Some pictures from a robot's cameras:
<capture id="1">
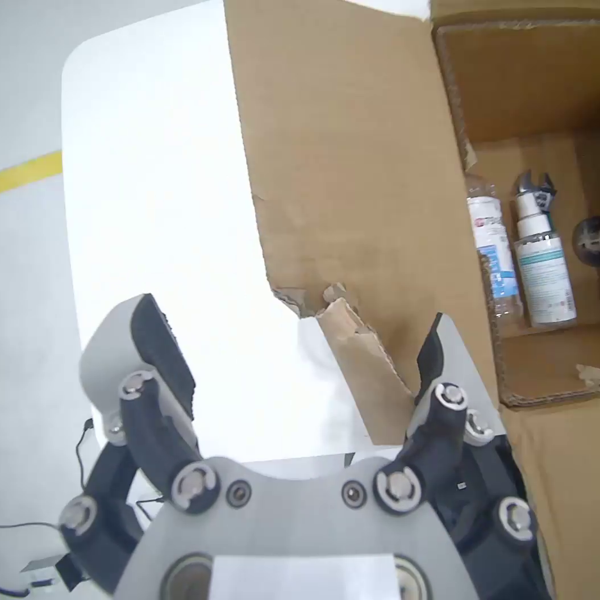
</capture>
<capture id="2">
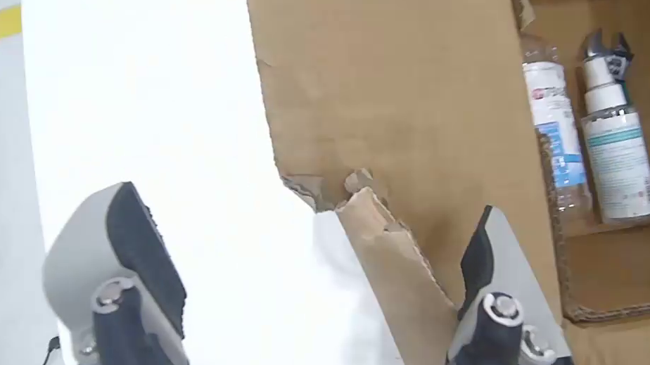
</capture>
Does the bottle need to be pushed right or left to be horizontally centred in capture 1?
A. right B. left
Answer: B
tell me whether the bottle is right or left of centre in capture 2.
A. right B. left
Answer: A
